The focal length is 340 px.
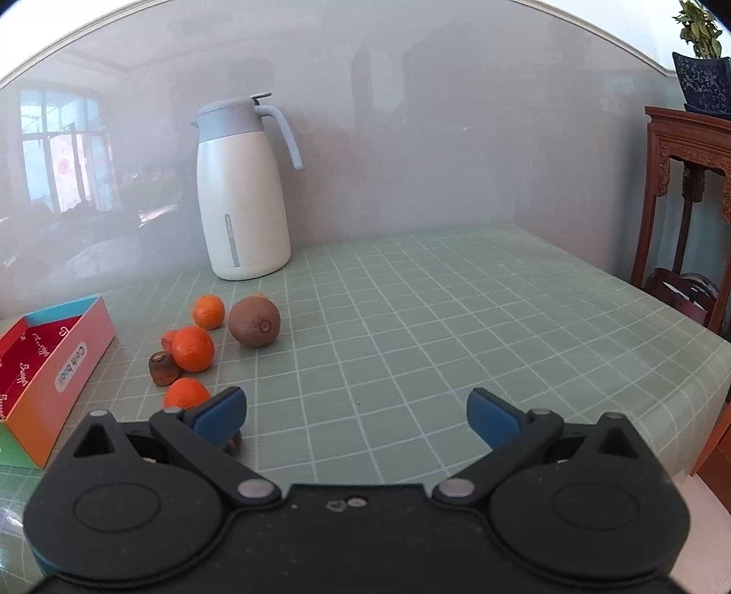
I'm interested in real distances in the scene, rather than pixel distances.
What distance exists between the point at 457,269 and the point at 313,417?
0.973ft

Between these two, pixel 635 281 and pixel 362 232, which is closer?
pixel 362 232

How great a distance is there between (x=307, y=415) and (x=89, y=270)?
1.874 ft

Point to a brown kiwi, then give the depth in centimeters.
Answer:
(254, 322), 29.1 centimeters

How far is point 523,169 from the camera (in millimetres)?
608

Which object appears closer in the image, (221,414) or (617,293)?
(221,414)

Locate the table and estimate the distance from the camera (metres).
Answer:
(434,310), 0.350 metres

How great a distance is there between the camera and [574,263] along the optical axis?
17.24 inches

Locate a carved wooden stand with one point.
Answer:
(690, 198)

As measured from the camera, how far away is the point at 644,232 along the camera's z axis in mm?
600

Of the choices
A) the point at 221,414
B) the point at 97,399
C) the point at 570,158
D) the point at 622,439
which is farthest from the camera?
the point at 570,158

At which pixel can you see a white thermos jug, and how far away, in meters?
[241, 191], 0.413 meters

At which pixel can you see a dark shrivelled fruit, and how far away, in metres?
(161, 368), 0.260 metres

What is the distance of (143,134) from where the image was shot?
17.15 inches

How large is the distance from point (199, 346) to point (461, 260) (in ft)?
1.188

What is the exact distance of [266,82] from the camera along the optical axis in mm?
450

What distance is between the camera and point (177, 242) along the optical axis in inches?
20.80

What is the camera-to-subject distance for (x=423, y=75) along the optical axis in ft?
1.620

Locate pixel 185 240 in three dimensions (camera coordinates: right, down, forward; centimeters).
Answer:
(-30.1, -12.2, 53.1)

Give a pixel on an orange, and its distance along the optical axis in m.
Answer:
[185, 393], 0.210 m

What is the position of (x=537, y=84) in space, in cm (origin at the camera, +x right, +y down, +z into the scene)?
(38.0, -47.8, 52.9)

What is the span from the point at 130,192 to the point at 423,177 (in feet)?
1.731

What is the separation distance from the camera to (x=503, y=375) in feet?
0.809
